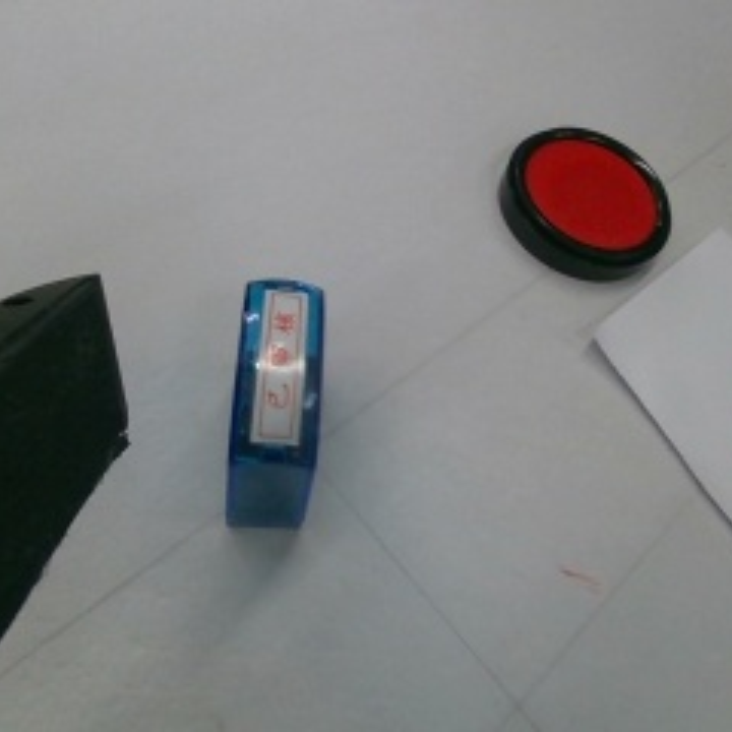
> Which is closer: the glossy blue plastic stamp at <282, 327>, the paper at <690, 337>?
the glossy blue plastic stamp
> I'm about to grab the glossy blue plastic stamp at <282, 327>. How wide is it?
approx. 1.8 cm
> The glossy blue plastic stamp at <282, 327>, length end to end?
approx. 6.4 cm
